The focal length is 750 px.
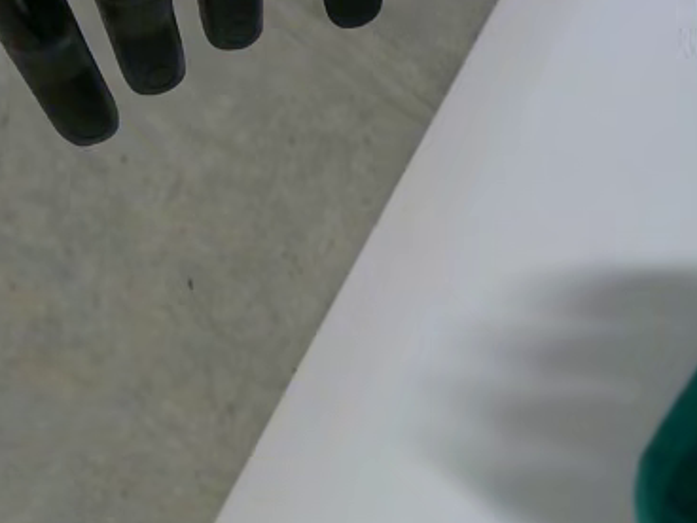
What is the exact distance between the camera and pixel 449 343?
1.326 ft

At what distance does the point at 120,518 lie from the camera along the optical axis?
52.8 centimetres

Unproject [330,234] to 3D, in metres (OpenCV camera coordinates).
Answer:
(-0.013, -0.020, 0.570)

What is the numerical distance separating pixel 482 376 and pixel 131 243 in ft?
0.927

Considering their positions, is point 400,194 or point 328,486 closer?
point 328,486

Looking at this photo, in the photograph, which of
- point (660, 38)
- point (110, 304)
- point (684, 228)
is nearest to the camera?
point (684, 228)

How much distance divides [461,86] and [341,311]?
0.639ft

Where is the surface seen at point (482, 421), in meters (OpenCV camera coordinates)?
(0.064, 0.077, 0.350)

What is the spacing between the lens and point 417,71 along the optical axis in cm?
59.0

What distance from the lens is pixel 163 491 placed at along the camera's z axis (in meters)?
0.536

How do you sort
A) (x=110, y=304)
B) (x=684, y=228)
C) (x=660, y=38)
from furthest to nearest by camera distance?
(x=110, y=304), (x=660, y=38), (x=684, y=228)

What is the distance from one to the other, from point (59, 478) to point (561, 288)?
0.373m

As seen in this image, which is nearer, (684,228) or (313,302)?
(684,228)

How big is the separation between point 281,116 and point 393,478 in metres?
0.295

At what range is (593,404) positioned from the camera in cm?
30.2

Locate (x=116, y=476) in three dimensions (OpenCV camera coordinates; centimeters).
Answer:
(-16.6, 15.4, 52.8)

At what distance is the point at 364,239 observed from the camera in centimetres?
57.6

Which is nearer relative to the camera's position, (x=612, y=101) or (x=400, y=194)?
(x=612, y=101)

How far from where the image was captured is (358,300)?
0.524m

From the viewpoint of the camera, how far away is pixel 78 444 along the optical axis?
521 mm

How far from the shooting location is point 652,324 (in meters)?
0.301

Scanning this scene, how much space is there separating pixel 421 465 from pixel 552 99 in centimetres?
23.0

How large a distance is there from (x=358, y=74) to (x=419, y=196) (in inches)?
4.57
